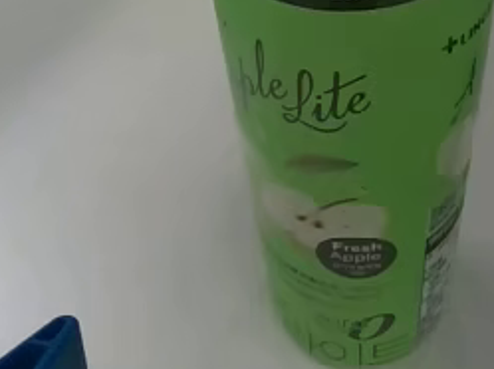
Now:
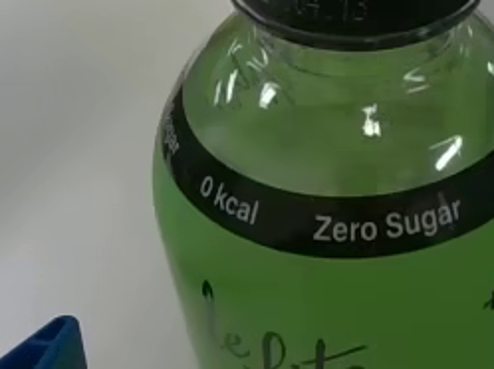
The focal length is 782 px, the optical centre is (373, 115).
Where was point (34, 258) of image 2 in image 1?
[73, 114]
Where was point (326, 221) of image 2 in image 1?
out of view
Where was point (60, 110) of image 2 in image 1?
out of view
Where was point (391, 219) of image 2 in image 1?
out of view
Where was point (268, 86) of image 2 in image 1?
out of view
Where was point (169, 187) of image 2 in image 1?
out of view
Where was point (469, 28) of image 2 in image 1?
out of view
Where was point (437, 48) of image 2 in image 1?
out of view
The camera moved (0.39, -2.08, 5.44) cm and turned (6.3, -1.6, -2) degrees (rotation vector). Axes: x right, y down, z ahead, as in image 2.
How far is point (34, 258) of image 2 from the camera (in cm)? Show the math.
Match in image 1: (73, 114)
Lens distortion: small
With the camera's turn undone = (73, 114) rotated by (-6.3, 1.6, 2) degrees = (95, 190)
Disparity in y = 190 - 258 = -68 px
Pixels from centre = 190 - 115 = 75 px
Depth = (focal length * move down - pixels from centre * move ahead) / disparity = (782 * (-2.08) - 75 * 5.44) / (-68) = (-1626.56 - 408) / (-68) = -2034.56 / (-68) = 29.9 cm
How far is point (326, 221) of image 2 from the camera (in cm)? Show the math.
Match in image 1: out of view, so can't triangulate
Depth by eye ~ 9.4 cm
